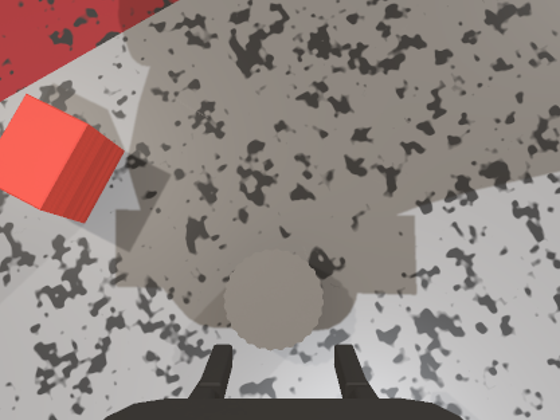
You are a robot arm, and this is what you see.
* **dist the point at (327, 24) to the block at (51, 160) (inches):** 5.1
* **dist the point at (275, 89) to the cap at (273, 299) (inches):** 3.7
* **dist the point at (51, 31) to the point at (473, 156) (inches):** 7.7
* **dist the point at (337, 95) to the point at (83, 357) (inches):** 6.1
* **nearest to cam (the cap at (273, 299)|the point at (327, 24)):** cap at (273, 299)
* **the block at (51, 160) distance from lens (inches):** 7.2
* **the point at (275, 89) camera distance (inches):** 8.6
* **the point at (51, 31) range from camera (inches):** 9.2
